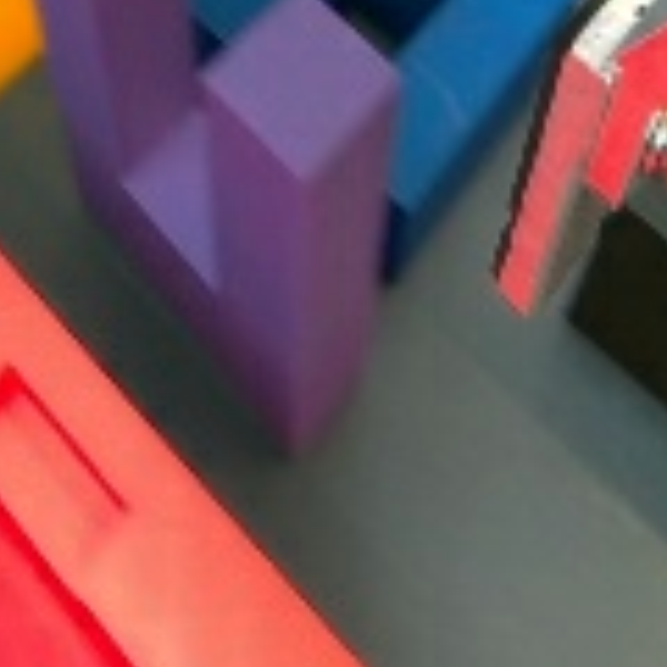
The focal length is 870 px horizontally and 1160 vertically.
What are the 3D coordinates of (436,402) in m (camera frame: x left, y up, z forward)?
(-0.030, -0.015, 0.264)

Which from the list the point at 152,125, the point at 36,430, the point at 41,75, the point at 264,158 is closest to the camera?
the point at 264,158

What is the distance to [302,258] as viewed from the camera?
0.187 metres

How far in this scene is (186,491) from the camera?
0.191 m

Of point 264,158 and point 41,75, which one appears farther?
point 41,75

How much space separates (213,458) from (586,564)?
0.106m

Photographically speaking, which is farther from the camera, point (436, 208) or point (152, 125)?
point (436, 208)

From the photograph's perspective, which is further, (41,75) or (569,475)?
(41,75)

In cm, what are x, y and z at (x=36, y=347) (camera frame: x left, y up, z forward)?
(7.0, -0.2, 20.2)

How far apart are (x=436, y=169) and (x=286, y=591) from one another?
11.4cm

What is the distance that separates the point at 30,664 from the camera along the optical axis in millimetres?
219

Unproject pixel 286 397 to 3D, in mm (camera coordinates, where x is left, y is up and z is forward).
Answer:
(13, -12, 233)

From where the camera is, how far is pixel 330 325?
0.729 ft

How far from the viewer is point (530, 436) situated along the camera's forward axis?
26.1cm

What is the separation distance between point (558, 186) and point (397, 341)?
0.502 feet

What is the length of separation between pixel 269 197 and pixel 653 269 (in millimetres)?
116

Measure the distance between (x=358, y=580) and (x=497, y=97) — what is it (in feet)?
0.392

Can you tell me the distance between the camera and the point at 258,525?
24.6cm

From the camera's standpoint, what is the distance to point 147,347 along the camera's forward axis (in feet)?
0.868

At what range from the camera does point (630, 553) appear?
250mm

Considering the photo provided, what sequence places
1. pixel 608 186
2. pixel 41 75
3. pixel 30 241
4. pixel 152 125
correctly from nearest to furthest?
1. pixel 608 186
2. pixel 152 125
3. pixel 30 241
4. pixel 41 75

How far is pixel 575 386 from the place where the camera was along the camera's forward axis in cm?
26.9

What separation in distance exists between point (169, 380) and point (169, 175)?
0.047 metres
